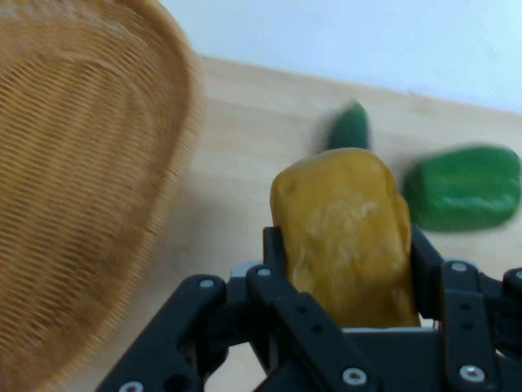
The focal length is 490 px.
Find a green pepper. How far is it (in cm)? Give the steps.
Pixel: (465, 187)
Edges: (460, 149), (466, 231)
Size in pixels = sqrt((466 - 460)^2 + (231 - 149)^2) = 82 px
Actual size ≈ 6.9 cm
Distance from the camera = focal length * actual size / size in pixels = 490 * 6.9 / 82 = 41.2 cm
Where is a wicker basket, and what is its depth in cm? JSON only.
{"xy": [81, 179], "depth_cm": 40.0}
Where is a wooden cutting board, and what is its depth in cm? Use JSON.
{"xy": [236, 163], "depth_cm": 44.4}
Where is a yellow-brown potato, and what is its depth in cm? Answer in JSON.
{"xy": [347, 229], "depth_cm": 16.9}
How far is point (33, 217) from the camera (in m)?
0.386
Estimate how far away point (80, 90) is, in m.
0.428
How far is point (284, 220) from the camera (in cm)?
17.7
